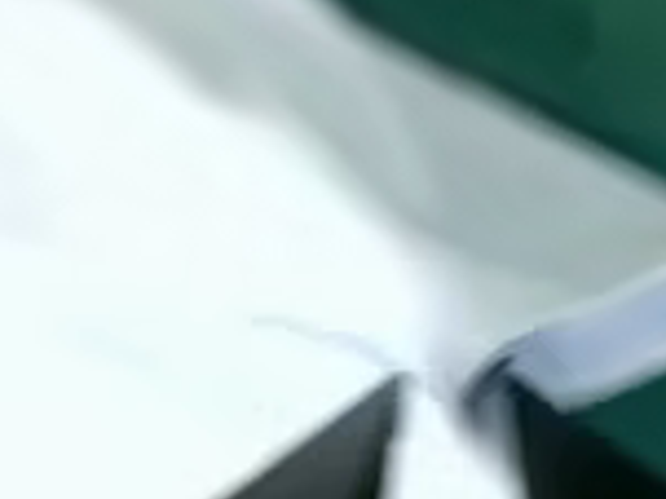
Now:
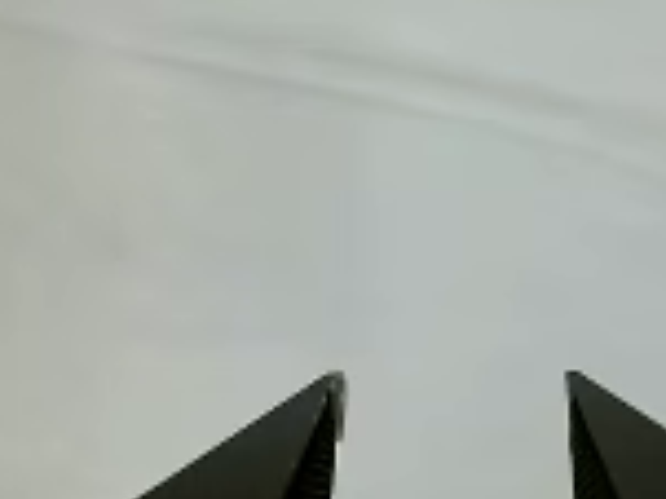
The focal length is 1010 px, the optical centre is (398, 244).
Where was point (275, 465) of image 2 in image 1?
on the gripper
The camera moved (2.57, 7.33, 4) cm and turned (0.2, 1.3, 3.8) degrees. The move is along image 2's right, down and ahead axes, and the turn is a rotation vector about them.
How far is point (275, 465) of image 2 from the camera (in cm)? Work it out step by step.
Match in image 1: it moves with the camera, so can't triangulate
Depth ≈ 12.9 cm
